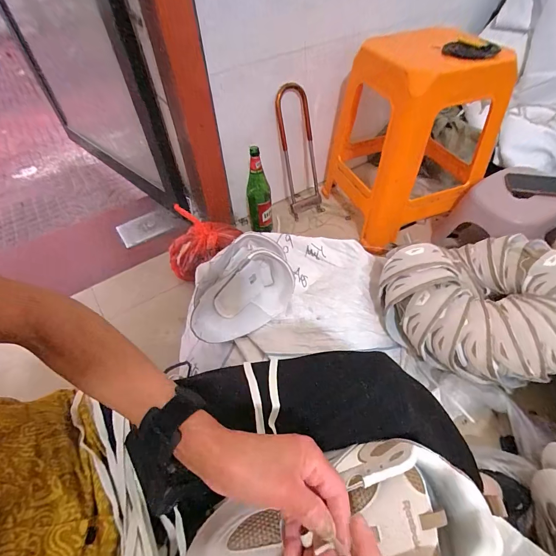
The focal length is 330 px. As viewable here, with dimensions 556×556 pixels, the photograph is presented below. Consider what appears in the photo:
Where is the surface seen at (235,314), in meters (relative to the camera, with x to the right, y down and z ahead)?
(-0.090, 0.078, 0.691)

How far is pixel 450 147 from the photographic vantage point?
1.070 m

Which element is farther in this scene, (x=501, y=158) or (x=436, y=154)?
(x=501, y=158)

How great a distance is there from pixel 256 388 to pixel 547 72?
1271 millimetres

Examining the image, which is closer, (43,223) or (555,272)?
(555,272)

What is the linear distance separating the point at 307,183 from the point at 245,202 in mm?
292

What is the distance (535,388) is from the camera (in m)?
0.687

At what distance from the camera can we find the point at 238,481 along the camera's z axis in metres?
0.237

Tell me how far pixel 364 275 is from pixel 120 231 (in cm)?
75.1

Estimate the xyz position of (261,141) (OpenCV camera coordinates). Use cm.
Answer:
(-5.3, -44.6, 106.3)

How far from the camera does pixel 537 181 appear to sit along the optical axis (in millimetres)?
827

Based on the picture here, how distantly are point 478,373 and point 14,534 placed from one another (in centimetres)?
68.6

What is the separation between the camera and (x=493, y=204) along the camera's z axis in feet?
2.853

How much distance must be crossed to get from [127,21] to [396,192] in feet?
2.275

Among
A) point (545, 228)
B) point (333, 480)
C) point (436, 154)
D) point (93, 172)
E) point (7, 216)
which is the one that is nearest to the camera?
point (333, 480)

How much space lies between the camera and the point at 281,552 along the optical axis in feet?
0.844

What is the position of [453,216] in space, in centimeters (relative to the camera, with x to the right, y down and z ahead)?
(50.1, -17.6, 92.8)

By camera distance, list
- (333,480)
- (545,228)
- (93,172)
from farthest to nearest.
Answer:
(93,172), (545,228), (333,480)

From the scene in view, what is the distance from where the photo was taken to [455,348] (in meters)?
0.612

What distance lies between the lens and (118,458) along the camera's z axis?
1.072 ft

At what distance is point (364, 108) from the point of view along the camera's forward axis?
2.887ft

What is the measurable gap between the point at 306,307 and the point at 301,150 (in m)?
0.551

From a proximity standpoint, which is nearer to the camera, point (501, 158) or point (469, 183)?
point (469, 183)
